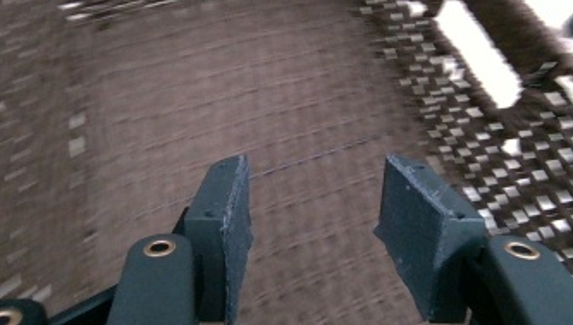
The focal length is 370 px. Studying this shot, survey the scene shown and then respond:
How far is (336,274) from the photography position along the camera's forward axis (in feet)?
0.787

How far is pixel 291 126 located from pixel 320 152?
3.0 centimetres

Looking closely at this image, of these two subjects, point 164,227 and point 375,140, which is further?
point 375,140

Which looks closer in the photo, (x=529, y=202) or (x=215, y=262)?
(x=215, y=262)

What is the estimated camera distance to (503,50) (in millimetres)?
204

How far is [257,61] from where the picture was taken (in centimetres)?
31.0

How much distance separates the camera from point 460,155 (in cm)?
26.1

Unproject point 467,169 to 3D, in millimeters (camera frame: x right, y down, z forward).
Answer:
(124, 5, 257)

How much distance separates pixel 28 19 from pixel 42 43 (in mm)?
17

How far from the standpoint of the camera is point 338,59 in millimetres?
311

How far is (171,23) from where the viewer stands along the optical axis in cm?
32.7

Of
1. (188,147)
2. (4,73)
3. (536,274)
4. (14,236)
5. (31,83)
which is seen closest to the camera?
(536,274)

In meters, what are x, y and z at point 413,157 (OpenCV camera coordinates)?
(0.092, -0.004, 0.271)

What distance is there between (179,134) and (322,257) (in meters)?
0.136

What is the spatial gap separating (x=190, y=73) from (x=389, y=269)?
0.695ft

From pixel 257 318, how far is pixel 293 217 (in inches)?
2.65

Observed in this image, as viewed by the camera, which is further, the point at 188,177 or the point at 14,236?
the point at 188,177

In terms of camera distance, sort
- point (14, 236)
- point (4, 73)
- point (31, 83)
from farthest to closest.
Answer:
point (31, 83) > point (4, 73) > point (14, 236)

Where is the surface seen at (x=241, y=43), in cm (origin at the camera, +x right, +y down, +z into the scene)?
(-3.8, -10.2, 31.9)

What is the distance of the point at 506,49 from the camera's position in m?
0.201

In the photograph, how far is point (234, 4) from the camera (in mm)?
339

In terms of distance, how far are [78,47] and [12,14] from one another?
0.302 feet

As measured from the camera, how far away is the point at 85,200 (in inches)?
9.96
